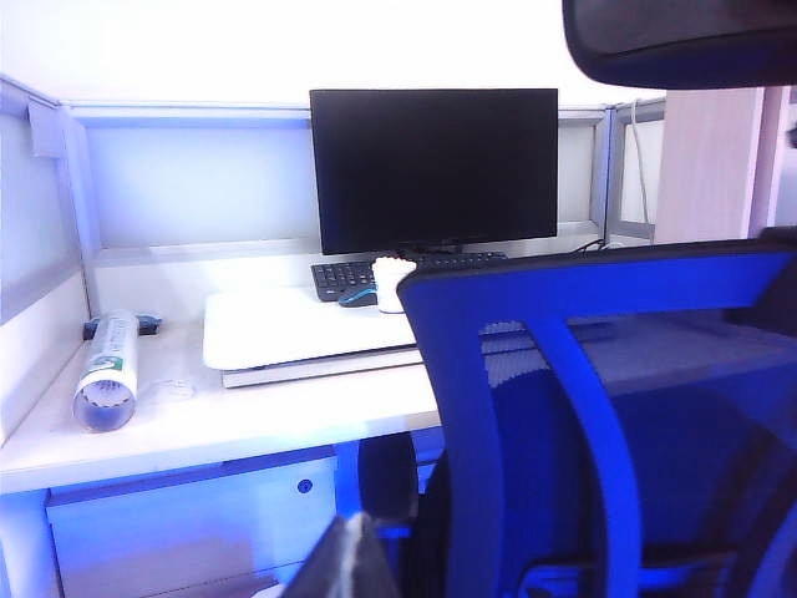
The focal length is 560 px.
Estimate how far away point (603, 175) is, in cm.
141.7
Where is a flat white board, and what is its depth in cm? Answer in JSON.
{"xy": [300, 329], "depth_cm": 95.9}
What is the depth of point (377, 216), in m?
1.139
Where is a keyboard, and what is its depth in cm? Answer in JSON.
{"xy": [343, 278], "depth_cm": 121.1}
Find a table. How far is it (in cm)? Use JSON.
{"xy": [250, 412], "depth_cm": 76.1}
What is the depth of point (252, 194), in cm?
127.7
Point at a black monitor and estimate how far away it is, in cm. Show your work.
Pixel: (435, 168)
Endpoints: (316, 172), (557, 170)
Apparent span = √((557 − 316)² + (172 − 170)²) = 241 px
Real span ≈ 52.1 cm
Distance from the camera = focal length × real span ÷ apparent span = 560 × 52.1 ÷ 241 = 121.1 cm
